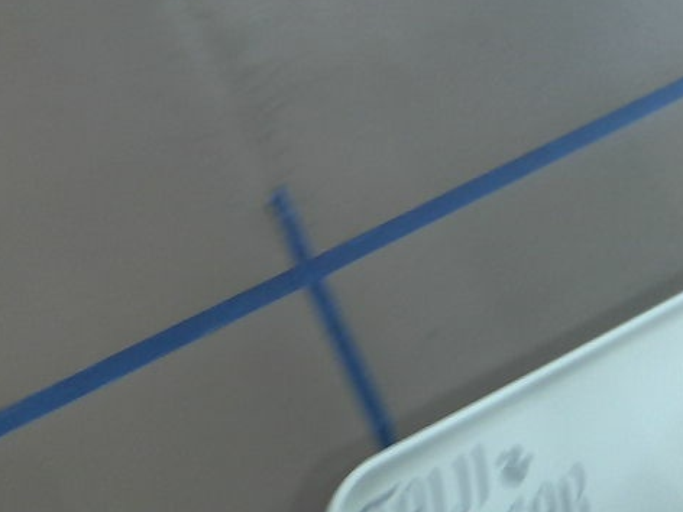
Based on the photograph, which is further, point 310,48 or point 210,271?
point 310,48

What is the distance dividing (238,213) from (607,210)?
0.567ft

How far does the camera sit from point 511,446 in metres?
0.293

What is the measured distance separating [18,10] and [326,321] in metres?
0.183

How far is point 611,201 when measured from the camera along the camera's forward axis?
0.326 m

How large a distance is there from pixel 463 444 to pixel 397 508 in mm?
39

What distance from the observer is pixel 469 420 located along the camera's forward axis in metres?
0.290

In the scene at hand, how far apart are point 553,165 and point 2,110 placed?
0.243 m

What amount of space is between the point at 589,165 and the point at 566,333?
81 millimetres

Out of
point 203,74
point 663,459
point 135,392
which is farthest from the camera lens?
point 663,459

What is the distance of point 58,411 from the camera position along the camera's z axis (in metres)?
0.251

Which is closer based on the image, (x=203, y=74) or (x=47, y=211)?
(x=47, y=211)

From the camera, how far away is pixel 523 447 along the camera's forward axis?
0.964ft

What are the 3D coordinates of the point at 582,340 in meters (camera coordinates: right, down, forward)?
(0.107, 0.038, 0.309)

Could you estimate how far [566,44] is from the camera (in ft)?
1.101

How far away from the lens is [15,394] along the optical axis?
0.247m

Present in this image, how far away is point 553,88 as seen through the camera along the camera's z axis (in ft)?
1.080

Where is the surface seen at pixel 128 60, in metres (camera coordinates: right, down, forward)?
(-0.090, -0.083, 0.280)

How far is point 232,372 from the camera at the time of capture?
269mm

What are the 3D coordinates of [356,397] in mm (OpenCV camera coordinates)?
(6, 59, 280)

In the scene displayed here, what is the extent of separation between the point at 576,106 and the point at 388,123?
3.76 inches

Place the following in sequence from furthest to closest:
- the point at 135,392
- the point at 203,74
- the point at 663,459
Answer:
the point at 663,459, the point at 203,74, the point at 135,392

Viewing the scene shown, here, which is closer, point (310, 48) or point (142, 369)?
point (142, 369)
